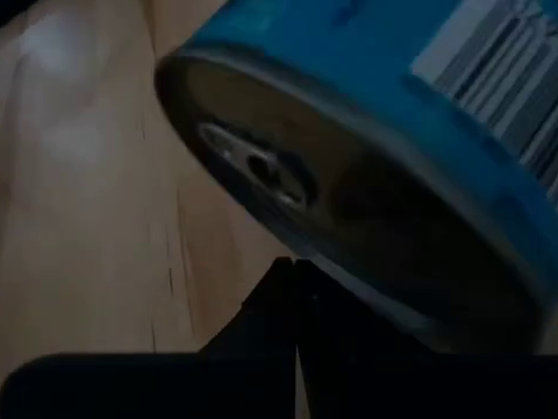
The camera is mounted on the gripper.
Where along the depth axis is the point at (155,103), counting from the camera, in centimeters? 21 centimeters
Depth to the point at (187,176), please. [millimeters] 166 millimeters
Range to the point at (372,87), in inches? 2 inches
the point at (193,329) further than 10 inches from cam no
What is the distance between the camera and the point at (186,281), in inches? 5 inches
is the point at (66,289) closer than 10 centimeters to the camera no
